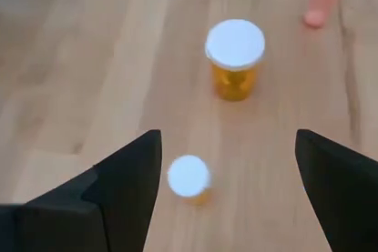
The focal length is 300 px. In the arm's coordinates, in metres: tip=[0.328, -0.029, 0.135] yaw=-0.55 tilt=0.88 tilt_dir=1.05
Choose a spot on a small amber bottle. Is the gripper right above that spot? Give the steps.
Small amber bottle: pixel (189, 178)
Spot straight below the gripper: (224, 208)
Gap right in the image ≈ -0.023 m
Gap up in the image ≈ 0.008 m
Image right, in the arm's axes = (cos(yaw), sin(yaw)) = (cos(-0.55), sin(-0.55)) = (0.853, -0.523)
Image up, in the arm's axes = (-sin(yaw), cos(yaw)) = (0.523, 0.853)
Move = gap right · image right + gap up · image up = -0.023 · (0.853, -0.523) + 0.008 · (0.523, 0.853) = (-0.015, 0.019) m
New position = tip + move = (0.328, -0.029) + (-0.015, 0.019) = (0.313, -0.010) m
Length of the move = √((-0.015)² + 0.019²) = 0.024 m
Lined up (within 0.02 m)? 0.024 ≥ 0.02, so no
